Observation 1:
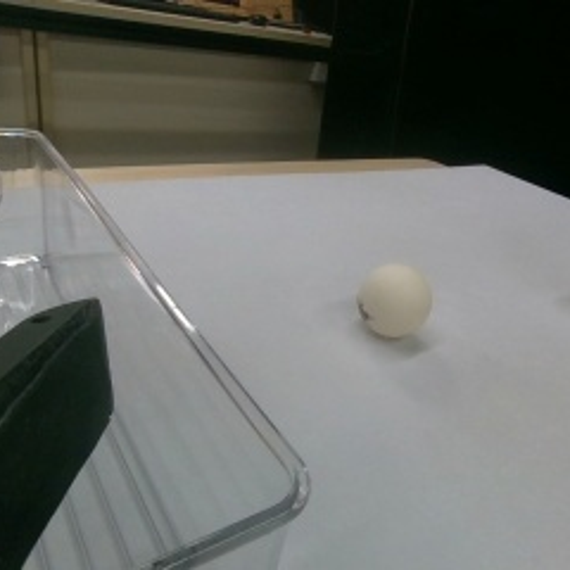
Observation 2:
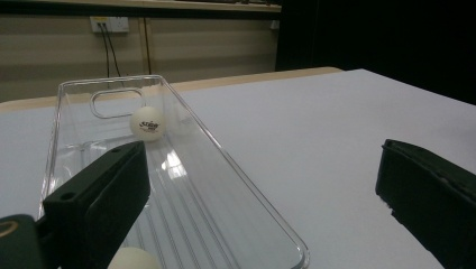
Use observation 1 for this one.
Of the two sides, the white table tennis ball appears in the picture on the right.
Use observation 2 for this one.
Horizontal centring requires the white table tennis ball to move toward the right.
